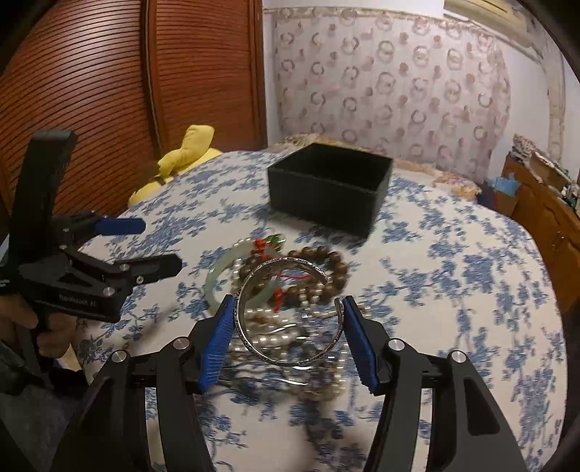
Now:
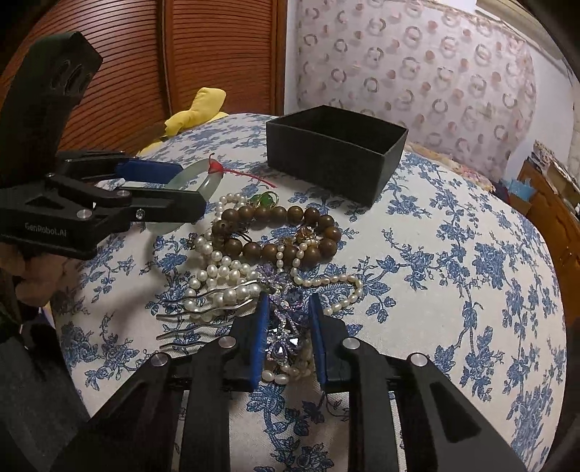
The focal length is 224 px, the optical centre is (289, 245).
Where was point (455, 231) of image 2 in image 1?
[445, 248]
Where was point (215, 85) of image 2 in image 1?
[203, 121]
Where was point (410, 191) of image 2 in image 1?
[400, 217]
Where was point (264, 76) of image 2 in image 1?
[247, 107]
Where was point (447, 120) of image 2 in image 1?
[426, 130]
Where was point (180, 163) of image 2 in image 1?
[184, 208]
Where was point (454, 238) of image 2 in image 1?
[444, 255]
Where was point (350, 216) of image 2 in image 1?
[351, 250]
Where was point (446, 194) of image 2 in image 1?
[433, 214]
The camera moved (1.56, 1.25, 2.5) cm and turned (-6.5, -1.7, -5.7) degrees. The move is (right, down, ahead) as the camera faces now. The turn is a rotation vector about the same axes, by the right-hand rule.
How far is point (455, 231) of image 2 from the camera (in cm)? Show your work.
Match in image 1: (445, 248)
Lens distortion: too large to triangulate
Depth by eye ≈ 18.3 cm
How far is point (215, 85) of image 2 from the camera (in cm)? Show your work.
Match in image 1: (203, 121)
Lens distortion: too large to triangulate
Depth by eye ≈ 81.1 cm
